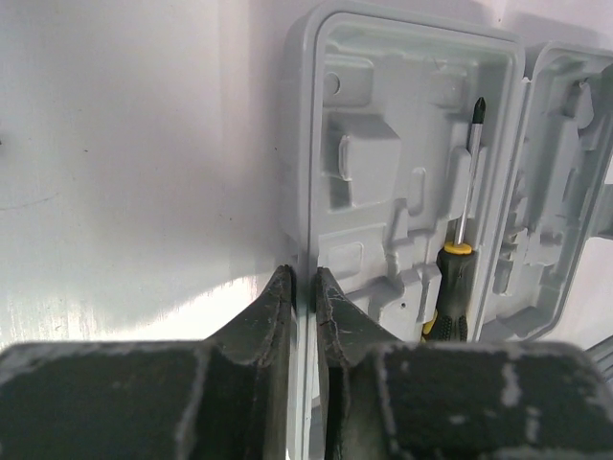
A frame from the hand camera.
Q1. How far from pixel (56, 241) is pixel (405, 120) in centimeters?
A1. 14.1 centimeters

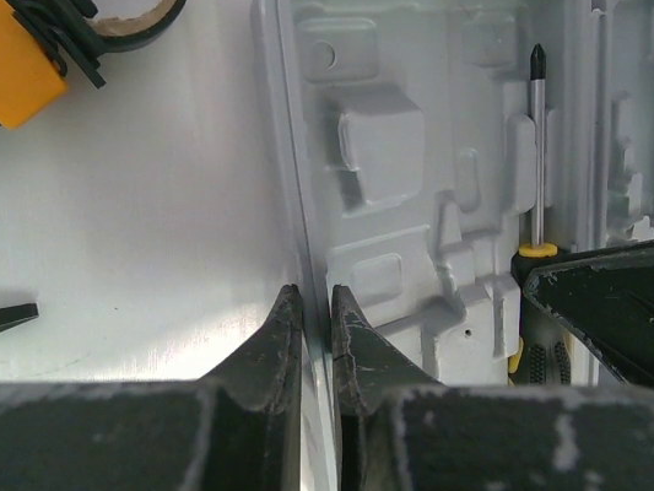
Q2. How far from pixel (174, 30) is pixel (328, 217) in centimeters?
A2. 7.0 centimeters

